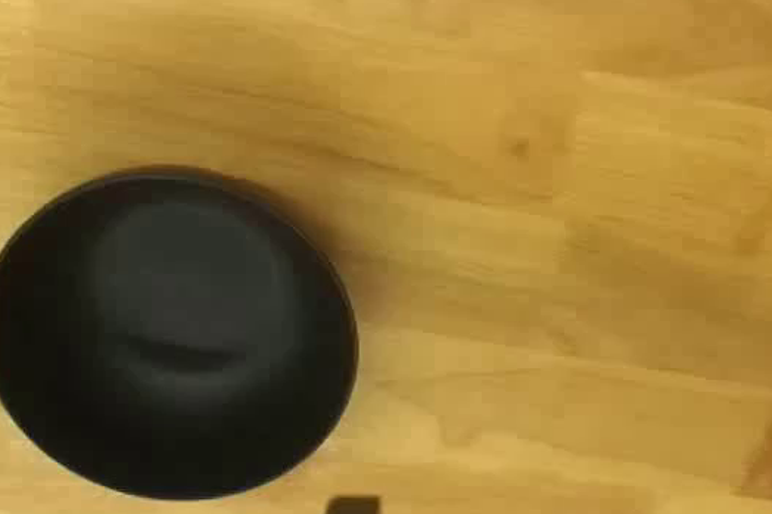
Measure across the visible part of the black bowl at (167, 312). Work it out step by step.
Real span ≈ 17.0 cm
Edges: (39, 209), (296, 465)
Span in pixels = √((296 - 39)² + (465 - 209)²) = 363 px
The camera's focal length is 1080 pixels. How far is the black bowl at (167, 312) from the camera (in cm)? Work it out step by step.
Distance from the camera = focal length × real span / span in pixels = 1080 × 17.0 / 363 = 50.6 cm
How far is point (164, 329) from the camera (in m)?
0.562
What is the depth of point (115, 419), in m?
0.554
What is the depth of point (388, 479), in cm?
63.6
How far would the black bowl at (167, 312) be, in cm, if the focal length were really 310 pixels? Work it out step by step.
Distance from the camera = focal length × real span / span in pixels = 310 × 17.0 / 363 = 14.5 cm
